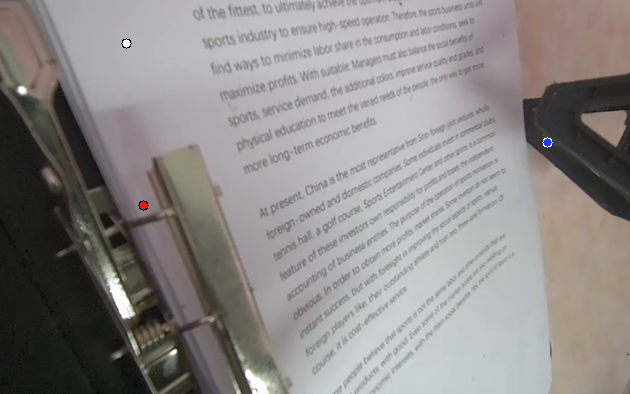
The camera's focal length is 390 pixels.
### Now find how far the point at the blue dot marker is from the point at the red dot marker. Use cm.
20.9 cm.

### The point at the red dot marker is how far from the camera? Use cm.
9.3 cm.

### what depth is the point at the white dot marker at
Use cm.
9.4 cm.

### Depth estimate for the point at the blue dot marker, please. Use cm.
21.2 cm.

